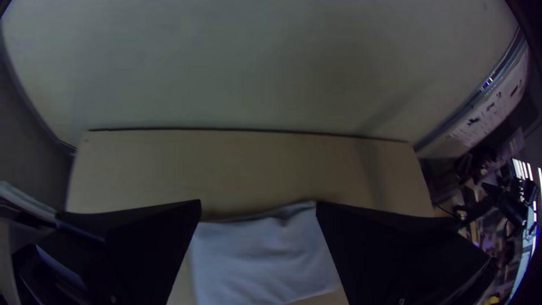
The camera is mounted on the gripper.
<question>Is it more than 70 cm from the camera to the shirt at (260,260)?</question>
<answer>No</answer>
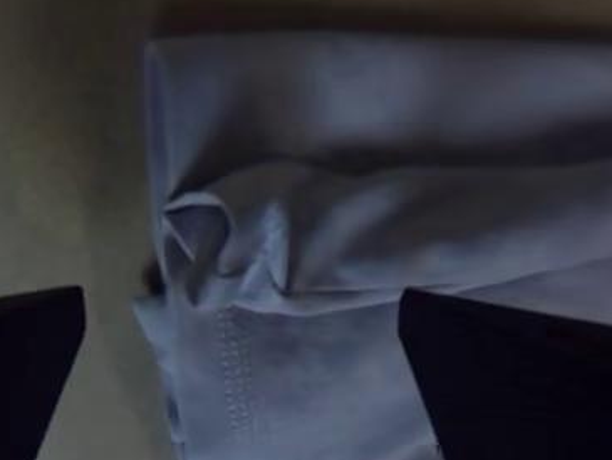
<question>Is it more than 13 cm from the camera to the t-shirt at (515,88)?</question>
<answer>Yes</answer>
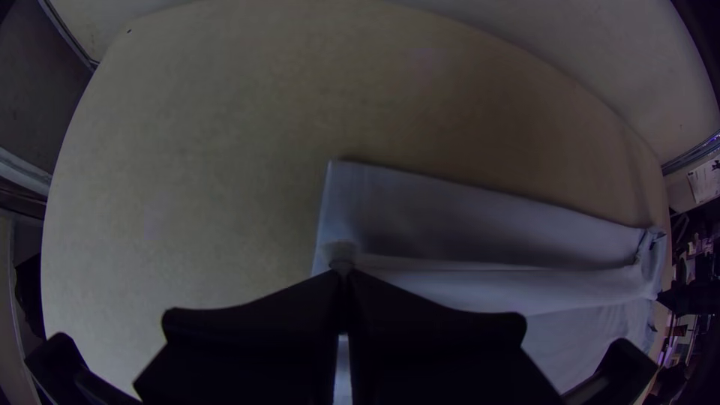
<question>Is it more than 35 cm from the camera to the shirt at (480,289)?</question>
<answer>No</answer>
